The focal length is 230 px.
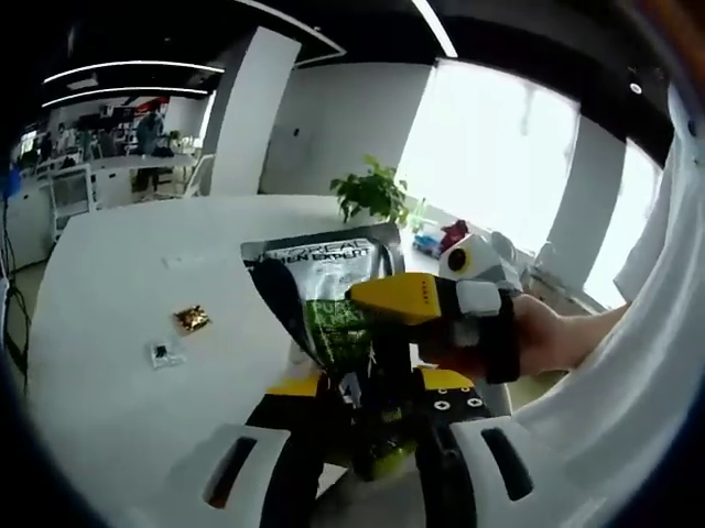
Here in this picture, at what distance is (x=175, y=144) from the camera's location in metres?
3.299

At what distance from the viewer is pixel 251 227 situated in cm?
80.3

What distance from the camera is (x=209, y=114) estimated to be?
2153 mm

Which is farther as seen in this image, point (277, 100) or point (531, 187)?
point (277, 100)

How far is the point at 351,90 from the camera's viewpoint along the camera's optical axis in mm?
2494

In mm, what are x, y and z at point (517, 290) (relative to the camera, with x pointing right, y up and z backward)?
(144, -24, -175)

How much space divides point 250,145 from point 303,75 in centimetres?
160.8

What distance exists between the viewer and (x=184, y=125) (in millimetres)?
3524

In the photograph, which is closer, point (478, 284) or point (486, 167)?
point (478, 284)

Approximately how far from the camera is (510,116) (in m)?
1.674

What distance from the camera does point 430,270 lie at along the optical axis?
0.949 m

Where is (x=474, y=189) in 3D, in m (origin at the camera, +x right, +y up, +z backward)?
(1.211, 0.775, -2.132)

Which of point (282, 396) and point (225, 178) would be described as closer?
point (282, 396)

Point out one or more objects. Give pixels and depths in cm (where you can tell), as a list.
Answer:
- window [496, 165]
- pale worktop [121, 330]
- plant [369, 193]: 103.0 cm

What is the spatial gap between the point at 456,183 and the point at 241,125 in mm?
2596

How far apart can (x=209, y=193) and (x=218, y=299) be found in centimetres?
266.6

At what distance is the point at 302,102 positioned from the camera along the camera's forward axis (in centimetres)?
288.1

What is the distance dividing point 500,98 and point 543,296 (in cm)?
206.2
